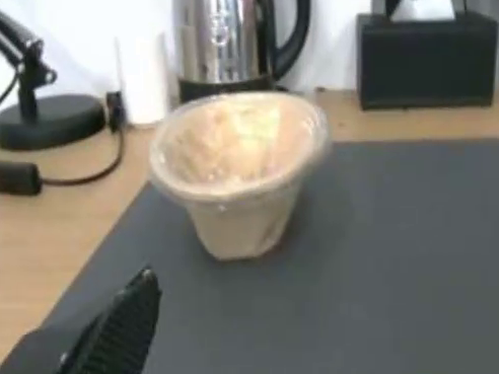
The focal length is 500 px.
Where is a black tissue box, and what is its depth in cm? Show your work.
Position in the image: (431, 62)
Edges: (358, 62), (495, 59)
Size in pixels = √((495 − 358)² + (62 − 59)²) = 137 px
Physical size ≈ 20.1 cm
Distance from the camera = focal length × physical size / size in pixels = 500 × 20.1 / 137 = 73.4 cm
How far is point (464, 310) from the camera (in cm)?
32.7
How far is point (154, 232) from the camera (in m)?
0.433
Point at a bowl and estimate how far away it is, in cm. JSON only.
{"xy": [232, 155], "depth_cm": 47.3}
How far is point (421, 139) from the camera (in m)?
0.615
